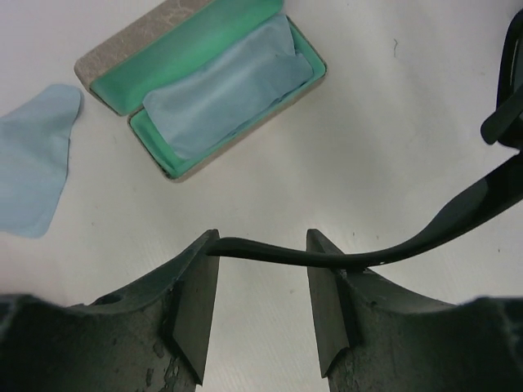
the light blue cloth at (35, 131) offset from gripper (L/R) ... left 17.7 centimetres
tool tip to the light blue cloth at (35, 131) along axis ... 11.7 centimetres
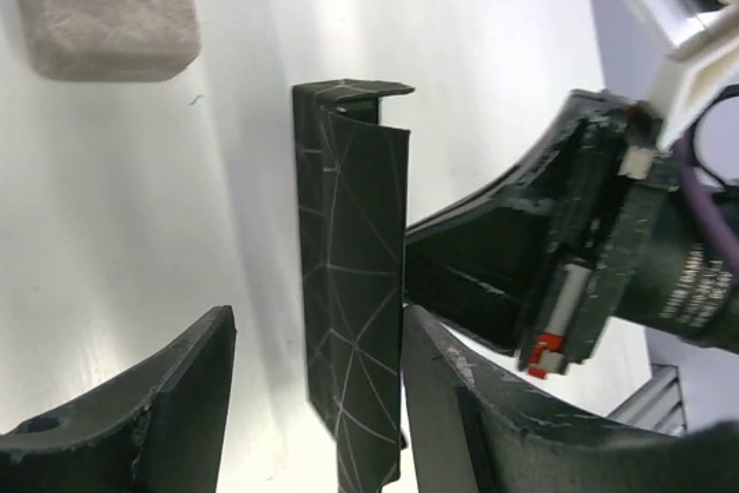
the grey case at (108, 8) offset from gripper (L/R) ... left 8.3 centimetres
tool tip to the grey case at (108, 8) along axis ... 13.1 centimetres
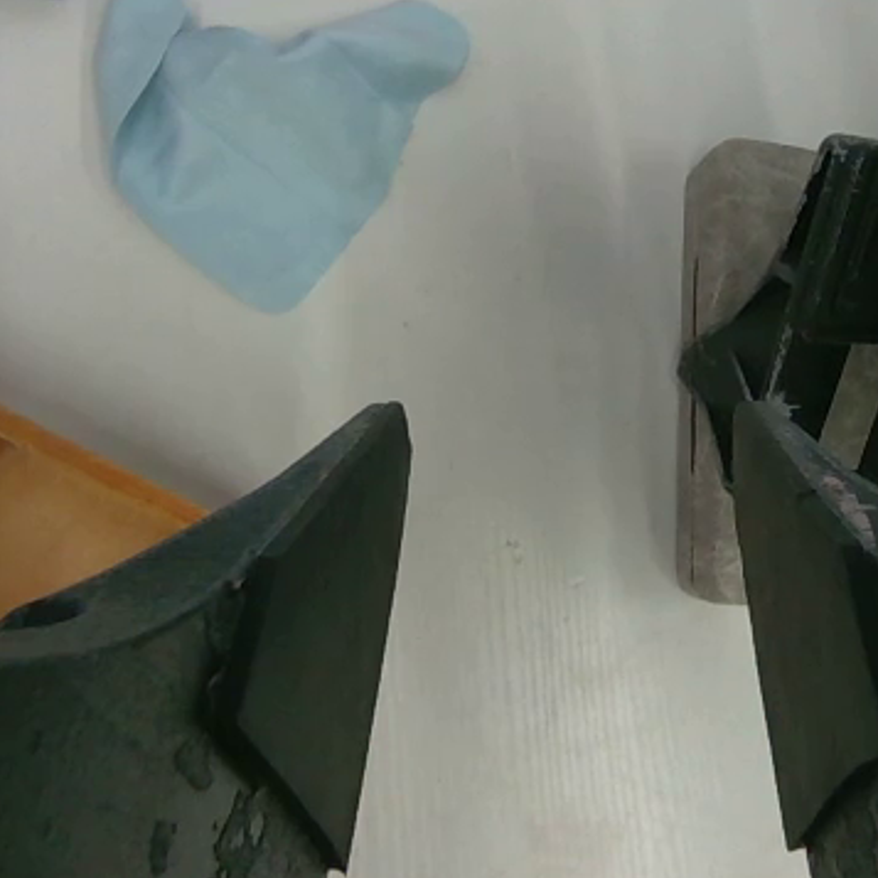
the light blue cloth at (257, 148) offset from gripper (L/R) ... left 10.3 centimetres
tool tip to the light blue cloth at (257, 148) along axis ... 16.0 centimetres
